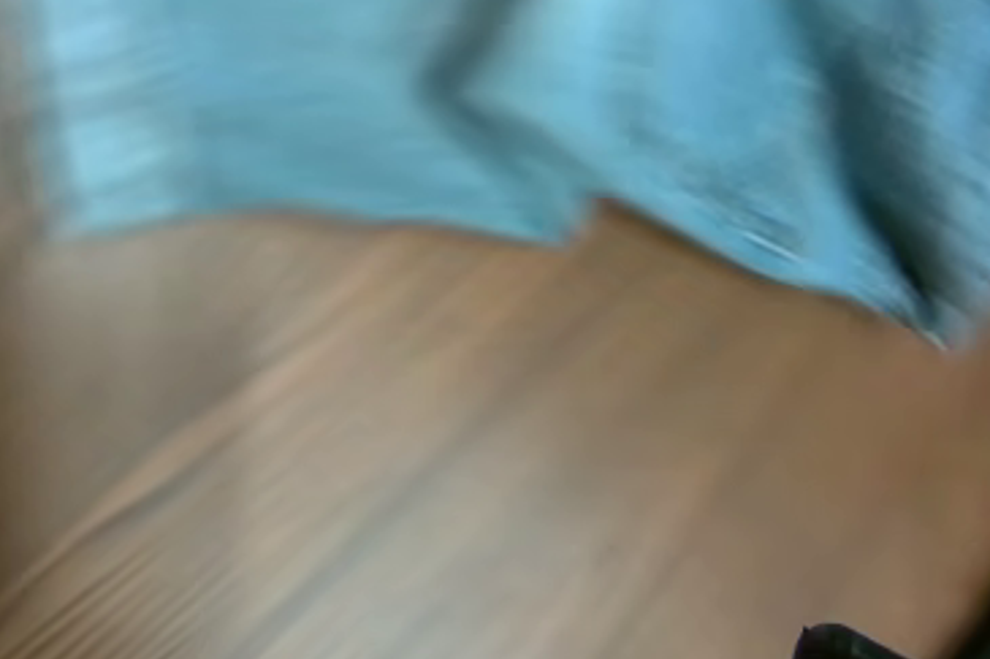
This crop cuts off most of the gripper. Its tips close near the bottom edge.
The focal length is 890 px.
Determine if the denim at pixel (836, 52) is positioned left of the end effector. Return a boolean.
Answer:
False
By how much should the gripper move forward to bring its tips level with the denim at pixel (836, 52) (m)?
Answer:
0.316 meters
